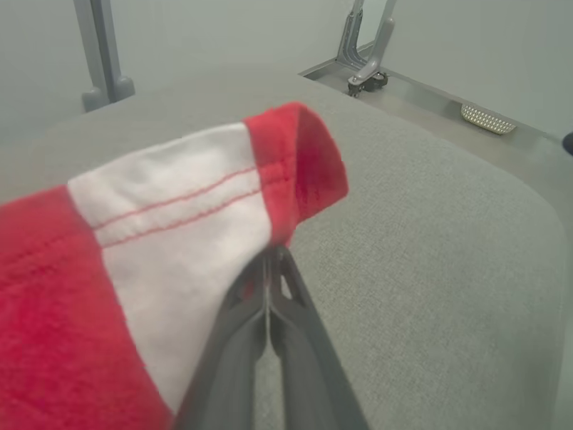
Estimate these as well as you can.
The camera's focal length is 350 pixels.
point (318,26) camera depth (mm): 1220
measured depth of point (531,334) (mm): 296
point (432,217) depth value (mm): 382
